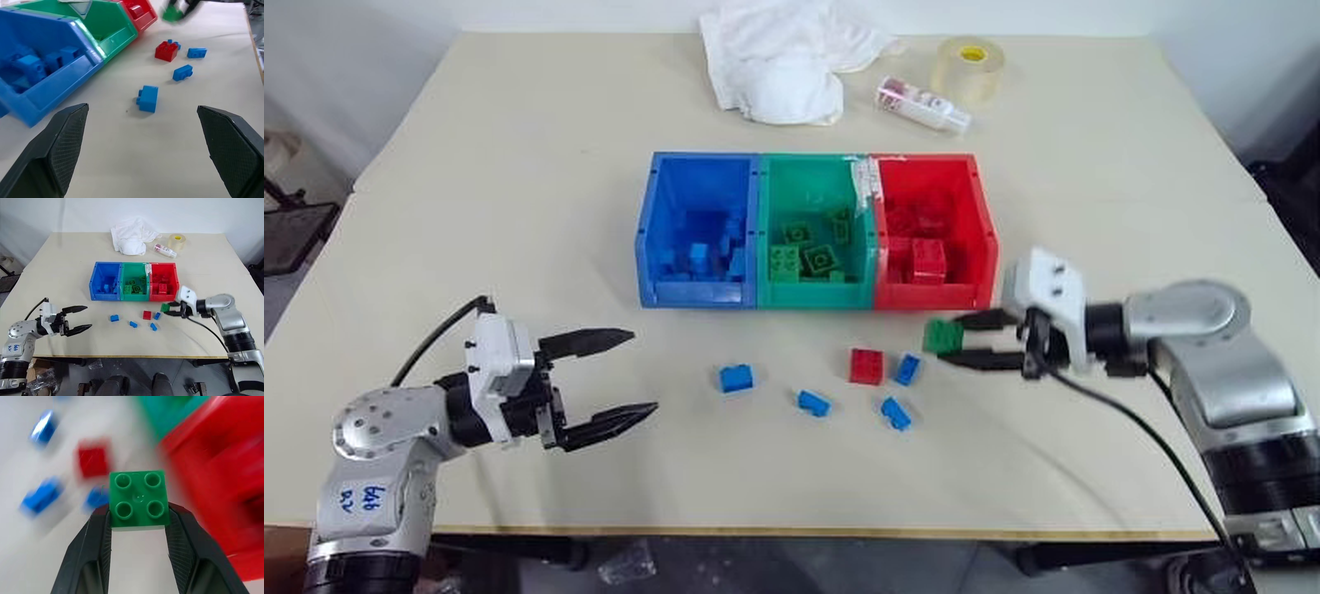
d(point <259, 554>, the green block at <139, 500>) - 78 mm
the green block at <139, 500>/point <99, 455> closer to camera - the green block at <139, 500>
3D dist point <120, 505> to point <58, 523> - 89 mm
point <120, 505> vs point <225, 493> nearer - point <120, 505>
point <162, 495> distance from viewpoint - 88 mm
